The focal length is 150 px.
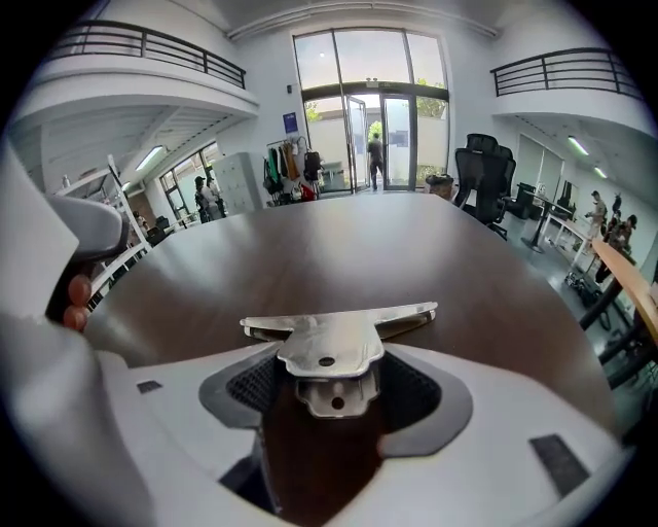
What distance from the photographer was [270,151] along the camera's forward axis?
279.6cm

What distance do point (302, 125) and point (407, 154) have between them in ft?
8.483

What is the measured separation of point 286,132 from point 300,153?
655 mm

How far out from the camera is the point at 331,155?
3.345 meters

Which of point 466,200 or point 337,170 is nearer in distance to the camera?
point 466,200

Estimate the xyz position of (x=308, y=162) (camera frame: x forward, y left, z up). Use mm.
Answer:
(2919, 513, 2243)

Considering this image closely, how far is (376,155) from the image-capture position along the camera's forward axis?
10.676ft

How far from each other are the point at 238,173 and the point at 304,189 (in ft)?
5.468

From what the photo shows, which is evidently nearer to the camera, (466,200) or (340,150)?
(466,200)

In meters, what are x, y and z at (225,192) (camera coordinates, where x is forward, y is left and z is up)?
(3.265, 2.731, 1.890)

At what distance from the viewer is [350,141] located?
3.092m

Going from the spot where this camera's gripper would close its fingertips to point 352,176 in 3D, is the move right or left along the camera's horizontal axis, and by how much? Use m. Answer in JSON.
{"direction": "right", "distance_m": 0.493}

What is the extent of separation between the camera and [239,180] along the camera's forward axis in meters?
3.088

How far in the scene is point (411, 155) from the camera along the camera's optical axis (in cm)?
310.9

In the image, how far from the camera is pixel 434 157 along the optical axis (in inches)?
119.82

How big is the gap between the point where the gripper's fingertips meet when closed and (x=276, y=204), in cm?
413.7

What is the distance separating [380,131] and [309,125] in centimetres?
167.6

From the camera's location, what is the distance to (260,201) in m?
3.724

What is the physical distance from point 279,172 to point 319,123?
156.6 cm

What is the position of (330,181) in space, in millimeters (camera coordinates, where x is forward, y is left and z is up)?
(3764, 65, 2245)

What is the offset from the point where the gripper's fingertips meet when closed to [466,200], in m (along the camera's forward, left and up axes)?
(1.033, -1.275, 0.692)

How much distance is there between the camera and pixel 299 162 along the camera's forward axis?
9.958 ft

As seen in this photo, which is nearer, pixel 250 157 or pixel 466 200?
pixel 466 200

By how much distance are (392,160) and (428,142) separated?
1.047 m
